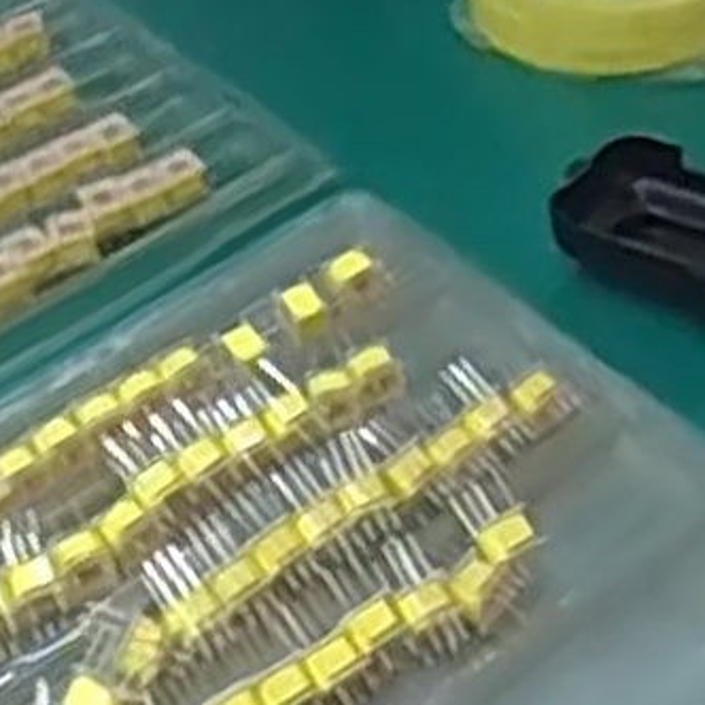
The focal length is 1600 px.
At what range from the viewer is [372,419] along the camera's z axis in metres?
0.434

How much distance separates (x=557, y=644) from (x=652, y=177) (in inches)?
7.11

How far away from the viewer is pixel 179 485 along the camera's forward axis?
42.3 centimetres

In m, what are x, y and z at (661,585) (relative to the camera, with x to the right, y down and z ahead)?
(0.078, 0.059, 0.404)

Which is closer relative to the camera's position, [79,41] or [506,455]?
[506,455]

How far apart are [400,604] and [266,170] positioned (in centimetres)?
20.3

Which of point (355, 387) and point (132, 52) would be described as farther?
point (132, 52)

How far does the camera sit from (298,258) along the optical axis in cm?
48.8

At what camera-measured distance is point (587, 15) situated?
56.3cm

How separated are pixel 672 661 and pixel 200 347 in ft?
0.524

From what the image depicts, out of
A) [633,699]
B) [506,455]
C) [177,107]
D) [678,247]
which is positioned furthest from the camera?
[177,107]

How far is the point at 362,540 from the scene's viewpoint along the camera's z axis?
1.332 ft

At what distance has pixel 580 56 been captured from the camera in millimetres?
574

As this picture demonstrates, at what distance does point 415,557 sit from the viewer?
402 millimetres

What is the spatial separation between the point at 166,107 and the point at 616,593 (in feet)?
0.862

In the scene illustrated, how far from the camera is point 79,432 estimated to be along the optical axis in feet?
1.453

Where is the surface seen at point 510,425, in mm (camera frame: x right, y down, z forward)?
(43, 20, 432)

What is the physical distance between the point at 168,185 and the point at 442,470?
0.162m

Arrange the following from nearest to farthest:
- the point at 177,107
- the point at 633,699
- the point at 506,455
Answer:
1. the point at 633,699
2. the point at 506,455
3. the point at 177,107

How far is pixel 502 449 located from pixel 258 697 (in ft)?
0.322

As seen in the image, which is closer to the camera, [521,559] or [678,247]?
[521,559]

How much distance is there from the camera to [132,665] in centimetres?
38.6

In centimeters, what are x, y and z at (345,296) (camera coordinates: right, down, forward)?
(-0.2, -1.7, 47.9)
